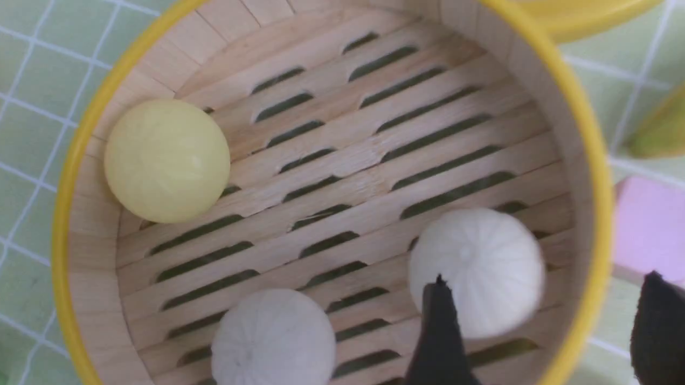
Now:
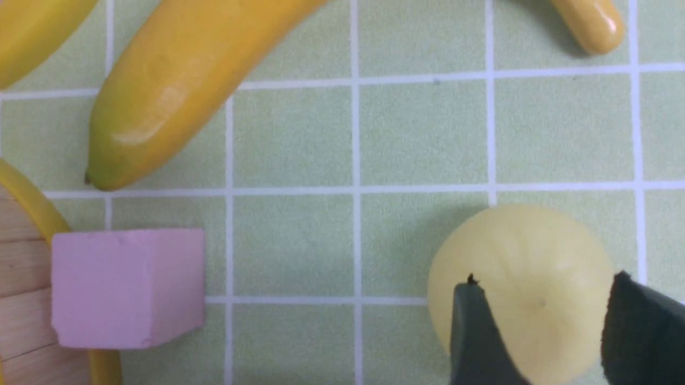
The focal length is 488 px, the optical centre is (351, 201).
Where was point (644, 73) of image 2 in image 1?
out of view
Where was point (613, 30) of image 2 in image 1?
out of view
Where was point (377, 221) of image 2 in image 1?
out of view
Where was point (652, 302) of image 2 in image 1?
on the gripper
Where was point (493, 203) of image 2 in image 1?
out of view
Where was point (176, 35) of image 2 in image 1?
out of view
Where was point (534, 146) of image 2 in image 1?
out of view
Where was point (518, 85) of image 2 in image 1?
out of view
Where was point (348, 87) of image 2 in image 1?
out of view
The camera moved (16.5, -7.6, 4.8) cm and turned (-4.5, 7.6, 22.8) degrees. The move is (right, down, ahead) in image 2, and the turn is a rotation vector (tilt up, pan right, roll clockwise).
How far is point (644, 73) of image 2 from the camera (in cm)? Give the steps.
Match in image 1: out of view, so can't triangulate
Estimated depth ≈ 16.4 cm
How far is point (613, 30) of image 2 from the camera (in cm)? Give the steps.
Match in image 1: out of view, so can't triangulate
Estimated depth ≈ 15.7 cm
